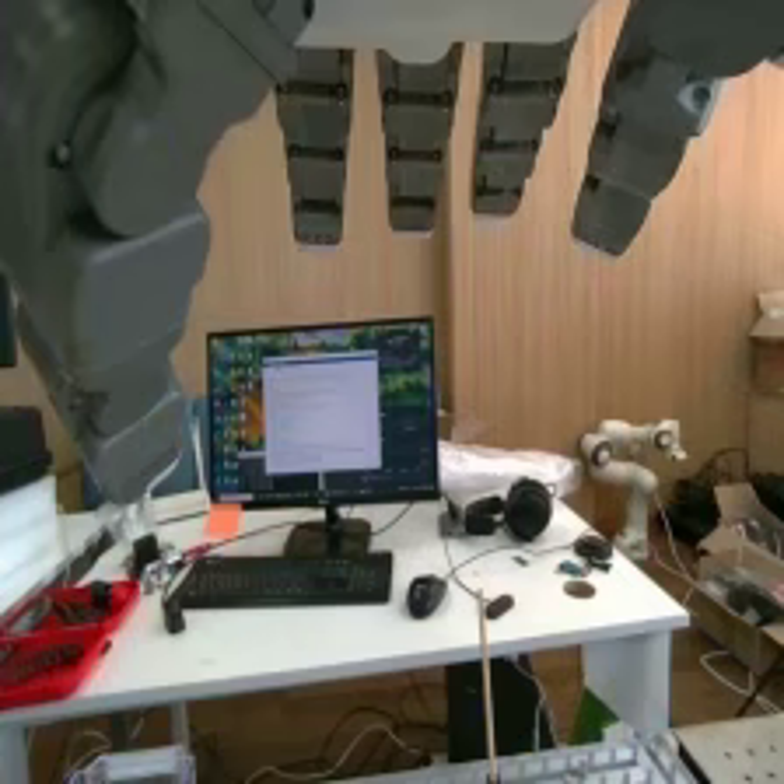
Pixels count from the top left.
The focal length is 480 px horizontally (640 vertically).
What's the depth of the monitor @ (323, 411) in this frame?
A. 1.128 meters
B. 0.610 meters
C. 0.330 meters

A

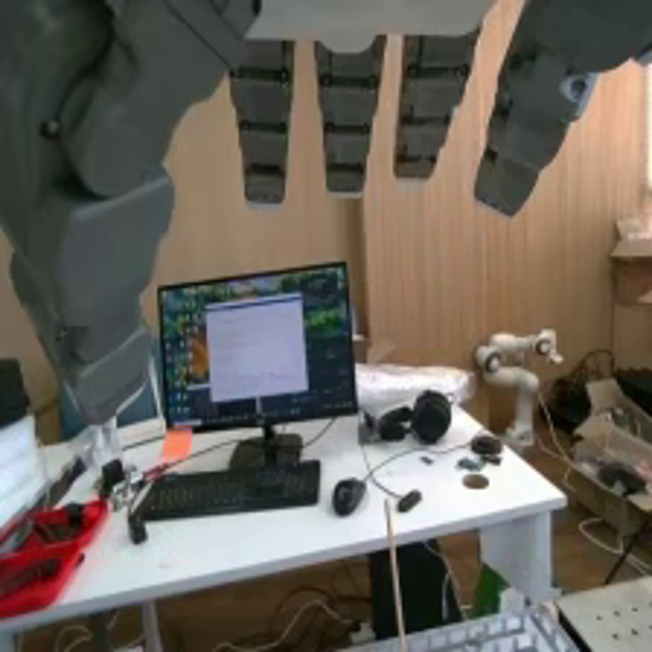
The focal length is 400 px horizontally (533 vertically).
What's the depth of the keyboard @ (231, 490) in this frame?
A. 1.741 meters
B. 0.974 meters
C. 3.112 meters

B

